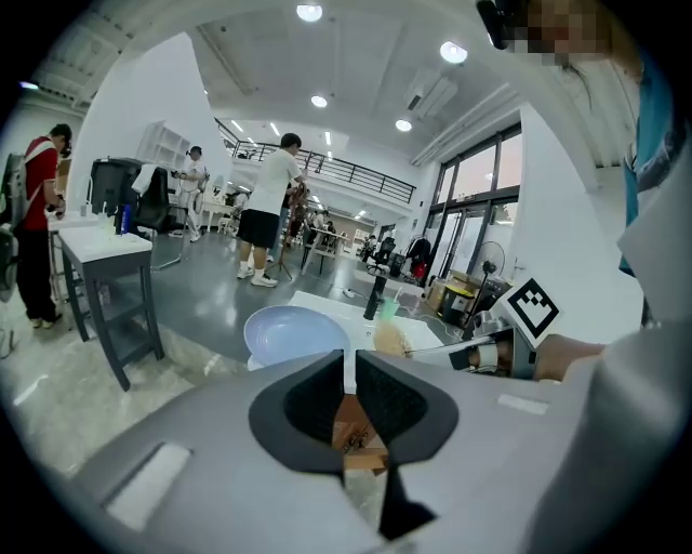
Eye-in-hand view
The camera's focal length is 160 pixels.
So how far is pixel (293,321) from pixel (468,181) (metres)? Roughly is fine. 5.10 metres.
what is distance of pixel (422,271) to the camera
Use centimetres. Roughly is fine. 444 centimetres.
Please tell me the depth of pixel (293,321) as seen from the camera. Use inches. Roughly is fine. 17 inches.
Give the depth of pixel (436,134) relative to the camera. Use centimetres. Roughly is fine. 388 centimetres.
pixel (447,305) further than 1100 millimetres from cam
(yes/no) Yes.
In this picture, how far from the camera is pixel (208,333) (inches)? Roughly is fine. 31 inches.
